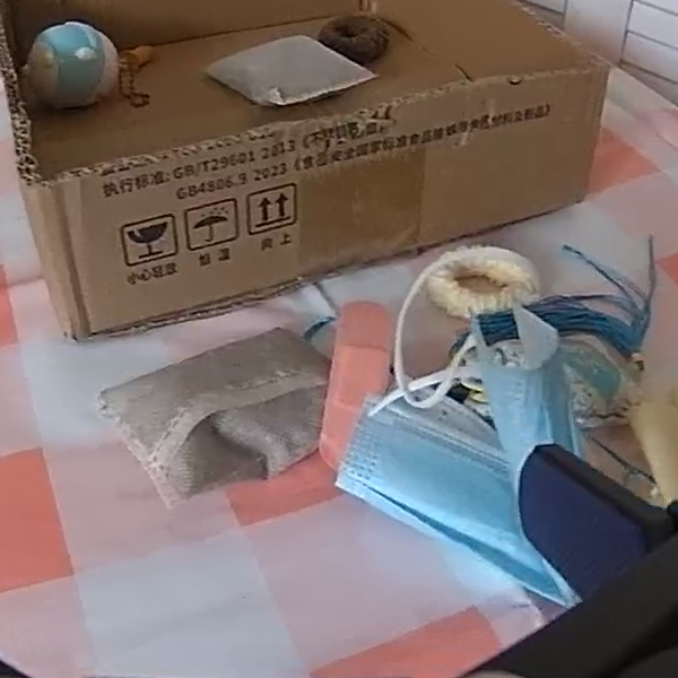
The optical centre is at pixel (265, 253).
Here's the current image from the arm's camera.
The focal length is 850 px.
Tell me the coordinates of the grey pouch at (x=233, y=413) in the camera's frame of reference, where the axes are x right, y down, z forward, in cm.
[-0.5, 5.3, 27.7]
